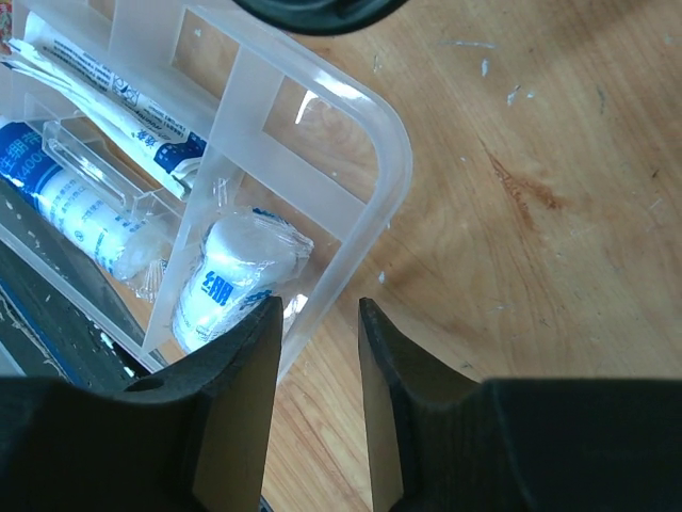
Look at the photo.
closer one (the wrapped white roll @ x=229, y=283, the blue-labelled bottle @ x=64, y=203): The wrapped white roll.
estimated depth of pixel x=34, y=238: 9.7in.
pixel x=374, y=202 depth (from camera): 5.4in.
sensor-to-pixel x=429, y=97 distance: 4.8in.
camera depth of pixel x=387, y=83: 4.9in.
pixel x=498, y=66 depth (from camera): 4.4in.
